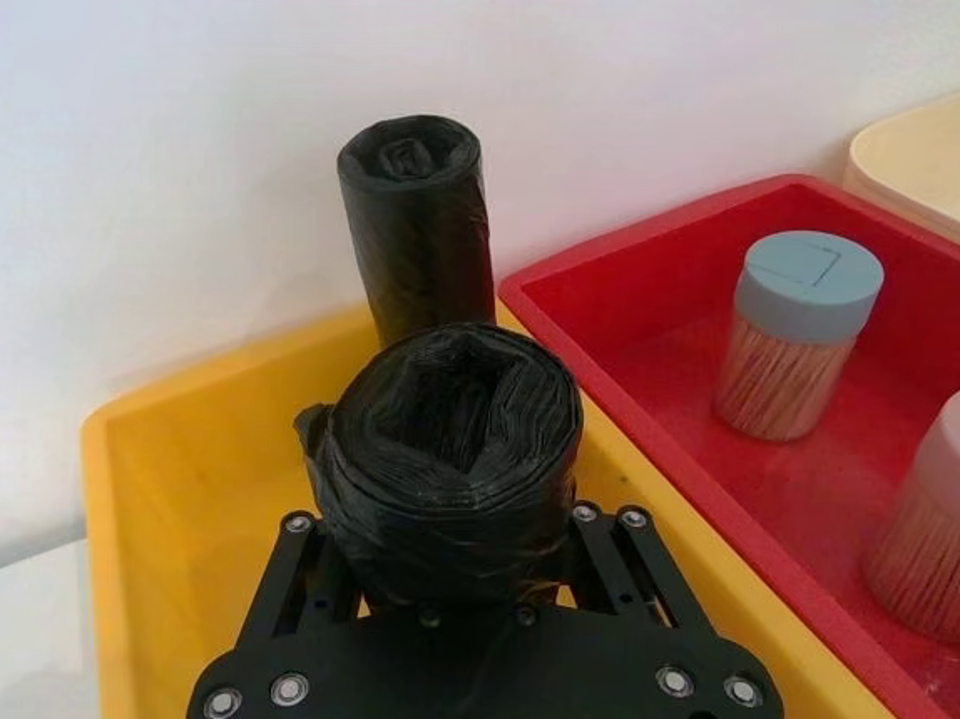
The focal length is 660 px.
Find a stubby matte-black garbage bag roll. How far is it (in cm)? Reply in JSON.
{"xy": [410, 171], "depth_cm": 18.8}
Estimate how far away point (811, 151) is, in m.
0.350
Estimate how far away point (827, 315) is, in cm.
24.9
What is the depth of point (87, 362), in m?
0.265
